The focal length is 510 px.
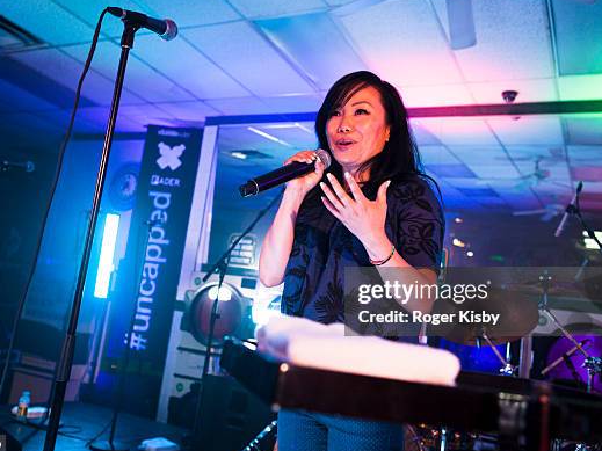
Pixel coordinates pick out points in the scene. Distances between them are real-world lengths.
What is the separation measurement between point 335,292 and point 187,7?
336 cm

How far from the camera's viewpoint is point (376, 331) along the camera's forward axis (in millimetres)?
1188

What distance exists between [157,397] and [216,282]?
1.58 meters

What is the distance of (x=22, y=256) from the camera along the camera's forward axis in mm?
8361

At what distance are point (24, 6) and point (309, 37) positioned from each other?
234cm

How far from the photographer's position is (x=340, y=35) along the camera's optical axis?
4.12 meters

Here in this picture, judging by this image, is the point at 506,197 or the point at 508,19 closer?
the point at 508,19

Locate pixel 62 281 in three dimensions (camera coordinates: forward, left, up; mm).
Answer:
(6467, 3088, -720)

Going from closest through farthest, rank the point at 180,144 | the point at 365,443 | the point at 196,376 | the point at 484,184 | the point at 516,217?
1. the point at 365,443
2. the point at 196,376
3. the point at 180,144
4. the point at 484,184
5. the point at 516,217

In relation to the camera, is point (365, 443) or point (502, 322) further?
point (502, 322)

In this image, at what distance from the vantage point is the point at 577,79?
4.55m

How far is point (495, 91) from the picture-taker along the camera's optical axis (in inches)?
196

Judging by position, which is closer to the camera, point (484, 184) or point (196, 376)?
point (196, 376)

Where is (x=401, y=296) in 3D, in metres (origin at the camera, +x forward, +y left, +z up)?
(1.09, -0.21, -0.15)

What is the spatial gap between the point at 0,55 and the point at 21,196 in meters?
4.67

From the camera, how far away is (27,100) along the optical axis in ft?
21.5

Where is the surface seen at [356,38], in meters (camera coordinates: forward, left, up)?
(4.15, -0.45, 1.52)

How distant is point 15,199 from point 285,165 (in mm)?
9390

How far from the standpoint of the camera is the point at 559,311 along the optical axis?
476 centimetres

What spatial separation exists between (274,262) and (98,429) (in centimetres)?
411

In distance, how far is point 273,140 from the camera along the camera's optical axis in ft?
23.7

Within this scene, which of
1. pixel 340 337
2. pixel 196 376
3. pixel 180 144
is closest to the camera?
pixel 340 337

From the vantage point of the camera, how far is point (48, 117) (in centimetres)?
720
